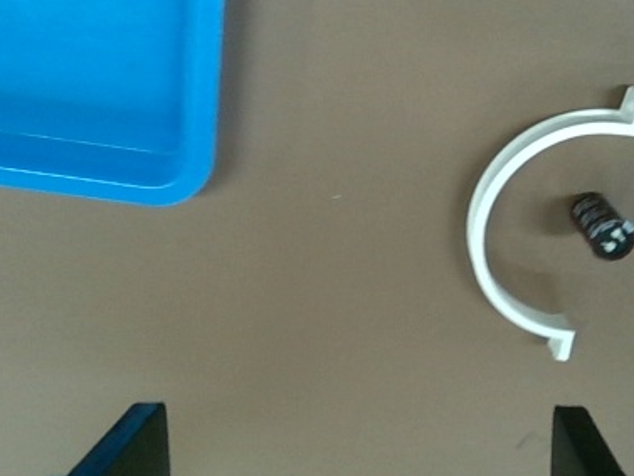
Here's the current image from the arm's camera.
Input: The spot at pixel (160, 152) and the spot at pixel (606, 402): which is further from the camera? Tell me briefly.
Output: The spot at pixel (606, 402) is deeper.
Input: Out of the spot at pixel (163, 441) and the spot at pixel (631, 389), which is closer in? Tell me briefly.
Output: That's the spot at pixel (163, 441).
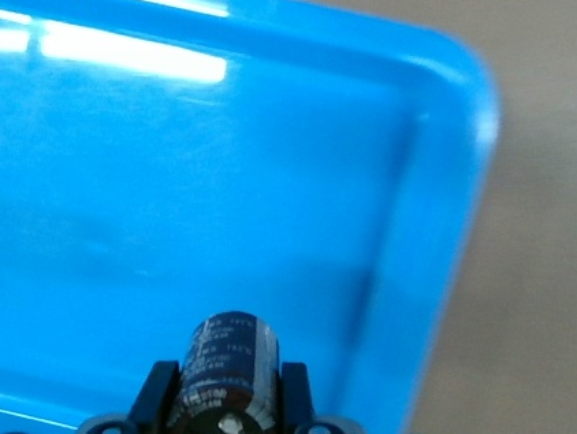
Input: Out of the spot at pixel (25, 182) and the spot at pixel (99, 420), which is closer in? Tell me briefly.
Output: That's the spot at pixel (99, 420).
